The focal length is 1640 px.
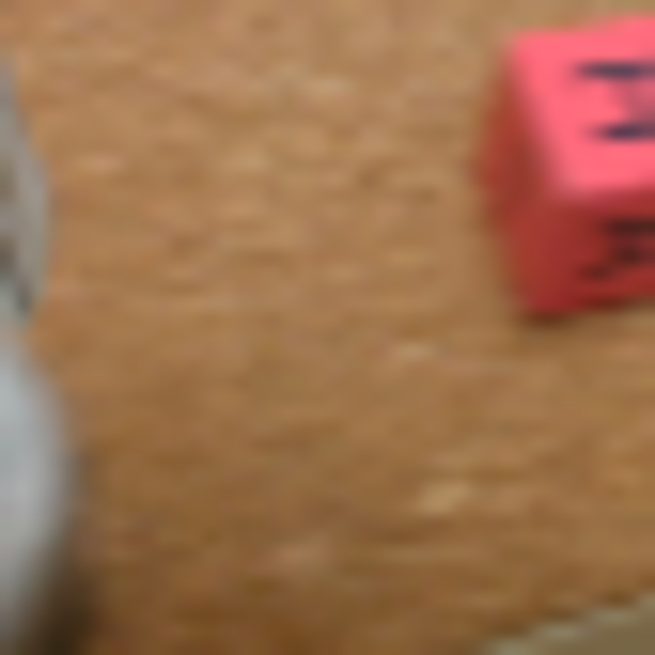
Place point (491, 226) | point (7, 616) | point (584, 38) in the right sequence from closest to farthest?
1. point (7, 616)
2. point (584, 38)
3. point (491, 226)

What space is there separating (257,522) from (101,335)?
4.1 centimetres

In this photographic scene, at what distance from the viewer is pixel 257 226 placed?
0.282 meters

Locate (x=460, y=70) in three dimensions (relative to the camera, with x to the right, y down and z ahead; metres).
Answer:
(0.025, -0.048, 0.304)

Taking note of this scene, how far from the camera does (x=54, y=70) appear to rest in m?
0.297

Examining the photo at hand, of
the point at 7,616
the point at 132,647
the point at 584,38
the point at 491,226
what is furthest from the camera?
the point at 491,226

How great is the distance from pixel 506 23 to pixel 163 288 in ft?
0.292

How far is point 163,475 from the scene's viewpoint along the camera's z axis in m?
0.255

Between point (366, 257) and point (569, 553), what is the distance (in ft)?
0.202

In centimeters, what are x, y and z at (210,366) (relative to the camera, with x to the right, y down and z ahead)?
(-1.9, 0.6, 26.6)

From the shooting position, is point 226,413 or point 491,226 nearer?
point 226,413

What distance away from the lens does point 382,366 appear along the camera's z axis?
0.882 ft

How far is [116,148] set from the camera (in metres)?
0.289

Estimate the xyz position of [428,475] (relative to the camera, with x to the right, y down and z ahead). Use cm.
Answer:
(1.6, 2.3, 25.9)

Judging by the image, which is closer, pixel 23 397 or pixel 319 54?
pixel 23 397

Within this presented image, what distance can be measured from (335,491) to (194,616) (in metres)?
0.029

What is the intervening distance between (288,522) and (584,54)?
0.287 ft

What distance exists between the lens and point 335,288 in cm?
27.6

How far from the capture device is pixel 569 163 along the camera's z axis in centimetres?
25.0

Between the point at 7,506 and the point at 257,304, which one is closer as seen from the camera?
the point at 7,506

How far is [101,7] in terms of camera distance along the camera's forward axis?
306 millimetres

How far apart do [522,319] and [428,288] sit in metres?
0.017

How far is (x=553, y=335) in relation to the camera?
10.82 inches
